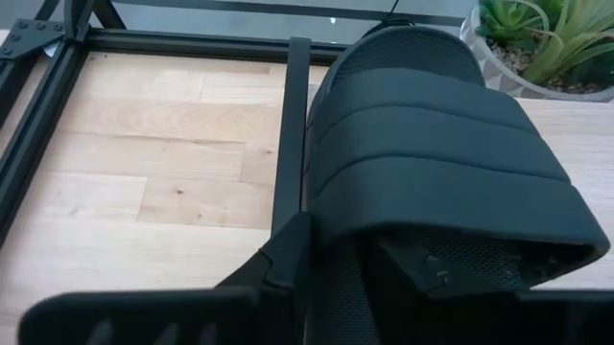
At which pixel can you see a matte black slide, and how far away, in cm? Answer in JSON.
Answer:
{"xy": [433, 144], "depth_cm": 9.9}

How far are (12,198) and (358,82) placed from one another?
35.3 cm

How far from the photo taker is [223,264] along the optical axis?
28.3cm

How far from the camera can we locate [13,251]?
280 mm

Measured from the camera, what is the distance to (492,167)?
0.100 m

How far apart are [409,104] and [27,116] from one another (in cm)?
38.5

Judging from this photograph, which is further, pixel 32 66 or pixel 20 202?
pixel 32 66

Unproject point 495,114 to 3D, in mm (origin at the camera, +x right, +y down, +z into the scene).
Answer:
(70, -23, 116)

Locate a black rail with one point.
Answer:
[292, 125]

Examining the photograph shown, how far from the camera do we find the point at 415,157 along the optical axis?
0.095 meters

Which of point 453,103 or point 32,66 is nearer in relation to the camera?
point 453,103

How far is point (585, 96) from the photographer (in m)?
0.229

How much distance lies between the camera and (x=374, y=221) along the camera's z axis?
0.085 m

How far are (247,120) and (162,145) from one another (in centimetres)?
9.3

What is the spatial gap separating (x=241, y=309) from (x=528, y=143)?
11.7 centimetres

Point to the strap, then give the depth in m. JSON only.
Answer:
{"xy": [441, 196], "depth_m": 0.090}

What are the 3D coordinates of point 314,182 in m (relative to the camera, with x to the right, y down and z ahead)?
(0.002, 0.003, 0.110)

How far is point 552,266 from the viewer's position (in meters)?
0.115

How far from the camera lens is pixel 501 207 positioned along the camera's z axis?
9.3 centimetres

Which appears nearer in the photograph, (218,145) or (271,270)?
(271,270)
